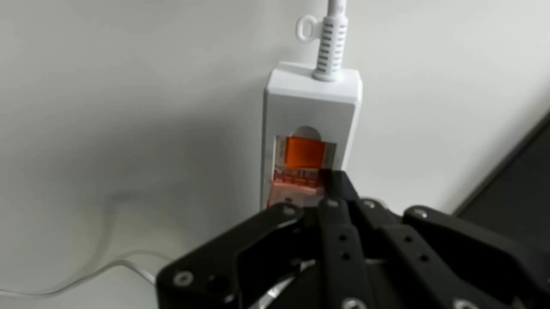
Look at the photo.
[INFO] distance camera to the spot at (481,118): 21.4 cm
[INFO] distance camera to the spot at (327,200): 12.9 cm
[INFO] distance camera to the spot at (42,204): 33.5 cm
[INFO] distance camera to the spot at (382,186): 25.6 cm
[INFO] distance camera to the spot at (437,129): 22.3 cm
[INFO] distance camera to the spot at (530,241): 25.6 cm
